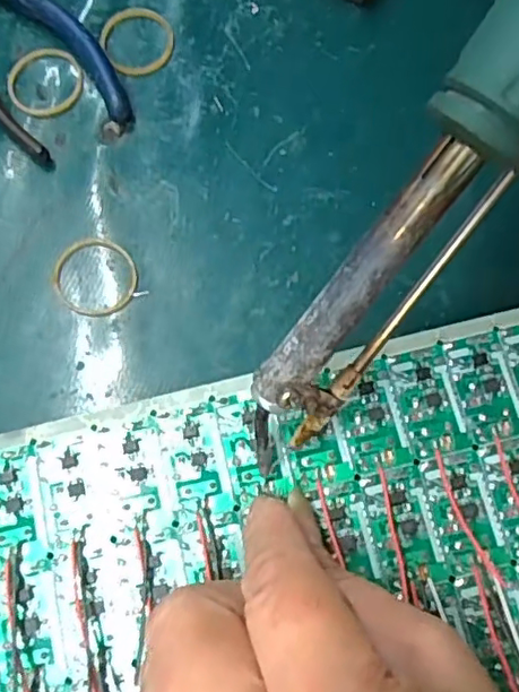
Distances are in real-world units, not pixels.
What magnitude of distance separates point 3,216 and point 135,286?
0.06 metres

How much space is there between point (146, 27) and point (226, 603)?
0.718ft

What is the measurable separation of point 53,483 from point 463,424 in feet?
0.43

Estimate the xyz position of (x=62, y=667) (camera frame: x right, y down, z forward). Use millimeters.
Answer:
(-57, 93, 190)

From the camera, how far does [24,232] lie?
23.8cm

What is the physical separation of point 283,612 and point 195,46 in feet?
0.70

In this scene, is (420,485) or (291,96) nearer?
(420,485)

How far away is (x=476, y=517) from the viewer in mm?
198

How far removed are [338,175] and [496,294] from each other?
0.07m

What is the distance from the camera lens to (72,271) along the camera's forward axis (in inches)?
9.12

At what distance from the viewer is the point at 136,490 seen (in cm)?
20.2

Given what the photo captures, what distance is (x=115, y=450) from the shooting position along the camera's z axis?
206mm

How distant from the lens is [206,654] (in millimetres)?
137

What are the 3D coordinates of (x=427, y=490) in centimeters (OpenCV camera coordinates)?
(5.2, 4.4, 20.1)

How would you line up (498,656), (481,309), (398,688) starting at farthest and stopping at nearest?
(481,309) > (498,656) > (398,688)

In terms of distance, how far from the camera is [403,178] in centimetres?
23.9

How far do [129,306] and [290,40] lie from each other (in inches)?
4.98

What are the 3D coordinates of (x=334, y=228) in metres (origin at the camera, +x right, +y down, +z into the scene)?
(0.027, -0.043, 0.236)

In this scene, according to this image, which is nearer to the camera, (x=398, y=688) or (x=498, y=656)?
(x=398, y=688)

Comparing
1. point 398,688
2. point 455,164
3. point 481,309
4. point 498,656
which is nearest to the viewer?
point 398,688

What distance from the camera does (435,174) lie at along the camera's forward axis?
0.15m

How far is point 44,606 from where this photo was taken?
0.19 m

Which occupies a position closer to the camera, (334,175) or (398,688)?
(398,688)
